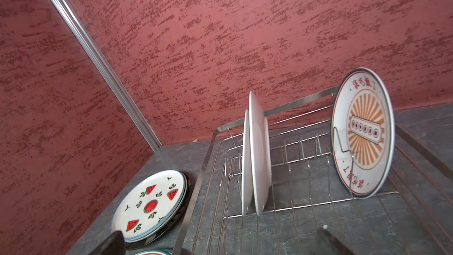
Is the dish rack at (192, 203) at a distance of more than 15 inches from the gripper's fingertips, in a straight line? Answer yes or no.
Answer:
No
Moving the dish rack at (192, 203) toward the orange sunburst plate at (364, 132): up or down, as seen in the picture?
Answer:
Up
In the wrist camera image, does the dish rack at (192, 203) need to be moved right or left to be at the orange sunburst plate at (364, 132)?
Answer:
Right
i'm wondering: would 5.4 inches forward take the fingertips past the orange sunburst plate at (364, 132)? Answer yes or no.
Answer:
No
